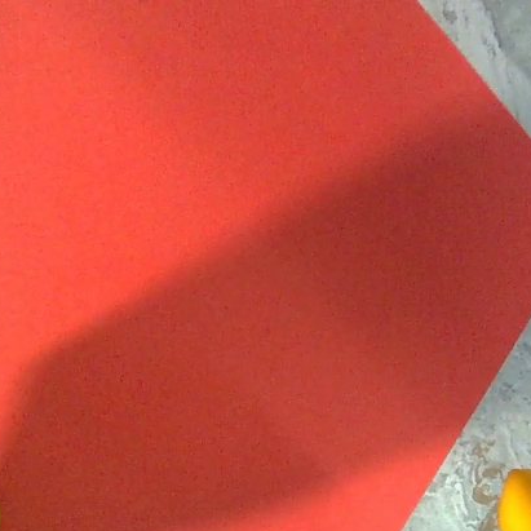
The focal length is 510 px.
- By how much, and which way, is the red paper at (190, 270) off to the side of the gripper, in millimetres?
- left: 11 mm
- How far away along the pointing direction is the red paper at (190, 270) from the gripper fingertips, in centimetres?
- approx. 2.6 cm
